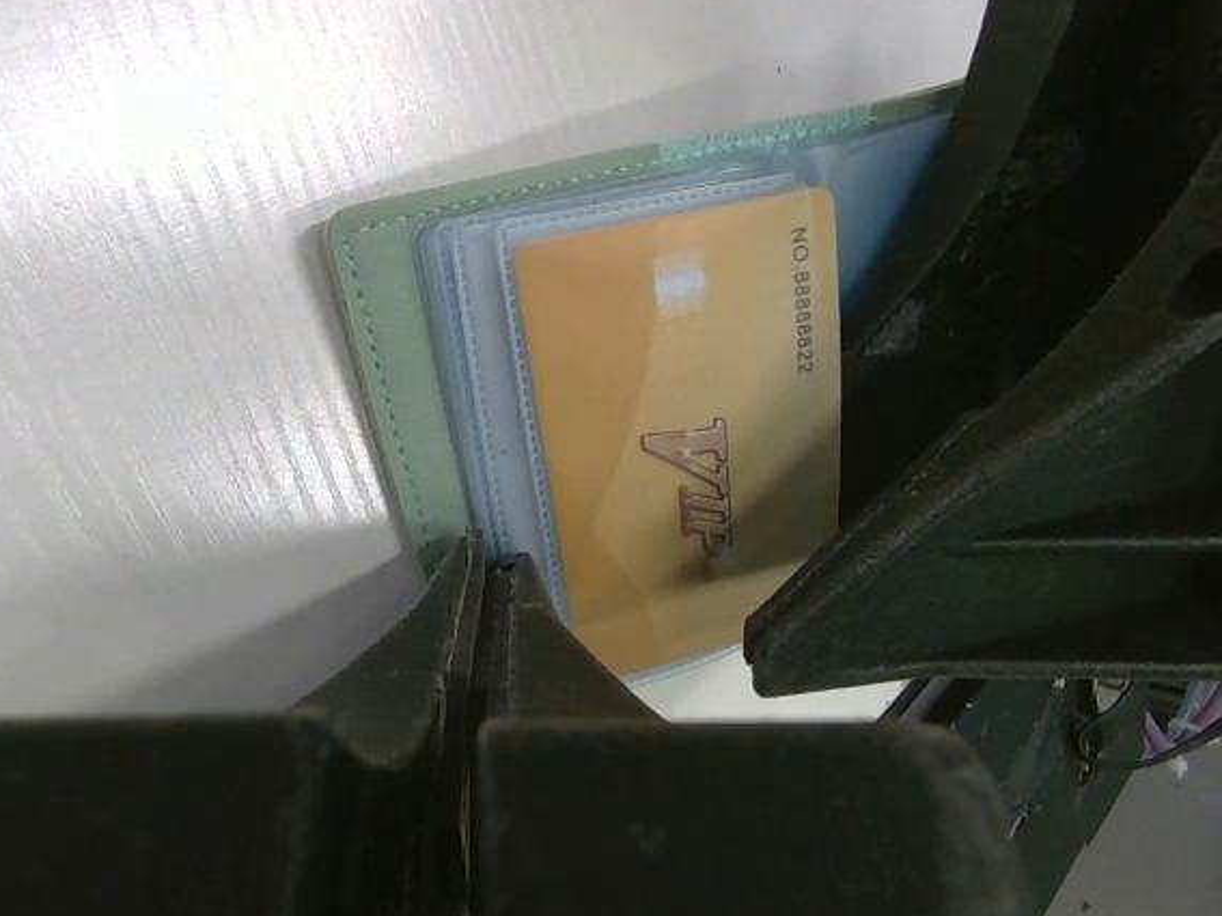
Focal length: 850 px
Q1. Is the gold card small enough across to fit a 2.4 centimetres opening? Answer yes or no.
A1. No

